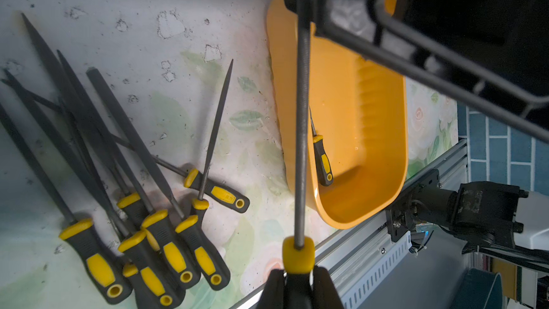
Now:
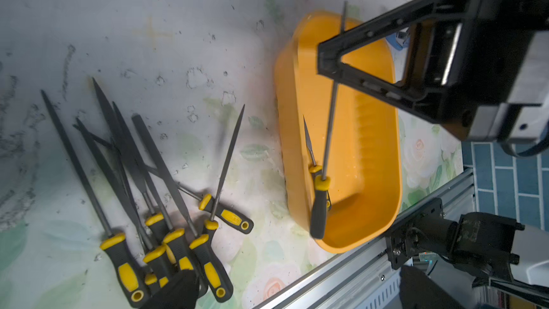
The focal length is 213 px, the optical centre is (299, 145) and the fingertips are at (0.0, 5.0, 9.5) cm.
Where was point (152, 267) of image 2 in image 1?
[131, 256]
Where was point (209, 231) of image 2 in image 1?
[198, 212]
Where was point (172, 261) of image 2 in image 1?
[154, 248]
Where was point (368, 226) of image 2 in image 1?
[372, 200]
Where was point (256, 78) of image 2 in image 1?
[245, 29]
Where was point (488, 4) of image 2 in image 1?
out of view
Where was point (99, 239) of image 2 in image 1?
[57, 228]
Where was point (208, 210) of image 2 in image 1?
[195, 187]
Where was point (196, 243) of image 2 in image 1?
[183, 225]
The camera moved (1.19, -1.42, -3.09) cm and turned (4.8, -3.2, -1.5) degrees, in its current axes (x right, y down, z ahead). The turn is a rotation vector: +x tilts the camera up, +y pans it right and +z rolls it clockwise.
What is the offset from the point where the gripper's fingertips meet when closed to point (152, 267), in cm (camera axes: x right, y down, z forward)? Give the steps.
Same point in image 1: (131, 256)
Lens distortion: small
With the camera's turn undone = (131, 256) rotated by (-4.8, 3.2, 1.5) degrees = (139, 270)
Shift in x = 139 - 152 = -13 px
Pixels from centre = 139 - 299 = -160 px
Depth = (focal length * move right - pixels from centre * move ahead) / shift = (213 * 1.19 - (-160) * (-3.09)) / (-13) = (253.47 - 494.4) / (-13) = -240.93 / (-13) = 18.5 cm
Right of the camera: about -12.7 cm
Down from the camera: about 9.9 cm
From the fingertips = (right, down, depth) - fingertips = (-12.7, 9.9, 18.5) - (0.0, 5.0, 9.5) = (-12.7, 4.9, 9.0) cm
Between the fingers? no
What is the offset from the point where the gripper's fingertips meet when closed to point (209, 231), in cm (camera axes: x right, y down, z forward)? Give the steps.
Same point in image 1: (198, 212)
Lens distortion: small
With the camera's turn undone = (198, 212) rotated by (-4.8, 3.2, 1.5) degrees = (208, 228)
Shift in y = 228 - 231 = -3 px, too small to triangulate
Depth by eye: about 20.4 cm
Right of the camera: about -8.6 cm
Down from the camera: about 7.7 cm
From the fingertips = (right, down, depth) - fingertips = (-8.6, 7.7, 20.4) - (0.0, 5.0, 9.5) = (-8.6, 2.7, 10.9) cm
Between the fingers? no
